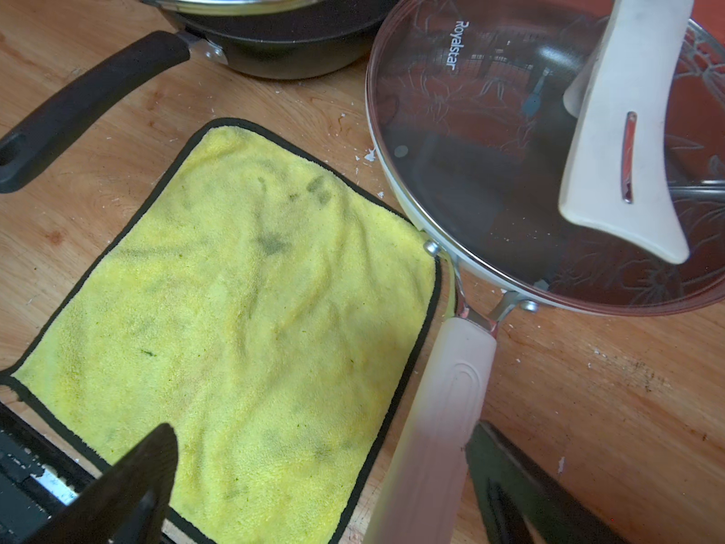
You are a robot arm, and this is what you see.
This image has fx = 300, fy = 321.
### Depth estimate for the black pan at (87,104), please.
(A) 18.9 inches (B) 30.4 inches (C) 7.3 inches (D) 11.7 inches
(C) 7.3 inches

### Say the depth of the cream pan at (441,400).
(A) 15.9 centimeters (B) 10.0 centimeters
(A) 15.9 centimeters

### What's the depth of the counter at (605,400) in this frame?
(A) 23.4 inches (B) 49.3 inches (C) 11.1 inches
(C) 11.1 inches

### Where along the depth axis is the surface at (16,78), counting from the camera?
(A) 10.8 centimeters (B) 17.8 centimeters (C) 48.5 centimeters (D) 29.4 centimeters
(D) 29.4 centimeters

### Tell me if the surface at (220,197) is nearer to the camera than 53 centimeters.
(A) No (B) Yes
(B) Yes

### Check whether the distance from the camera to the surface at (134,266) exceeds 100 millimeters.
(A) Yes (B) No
(A) Yes

